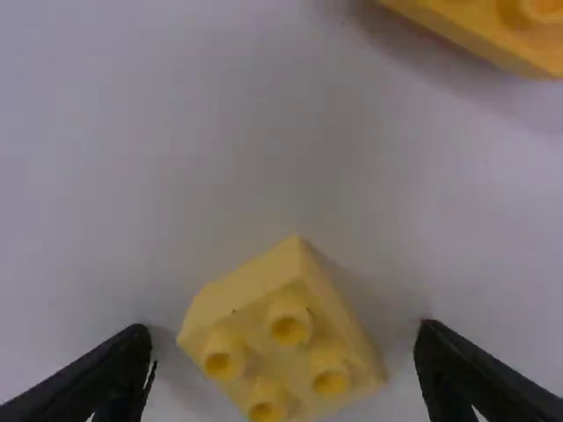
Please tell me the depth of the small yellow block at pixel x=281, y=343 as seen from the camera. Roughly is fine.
3 inches
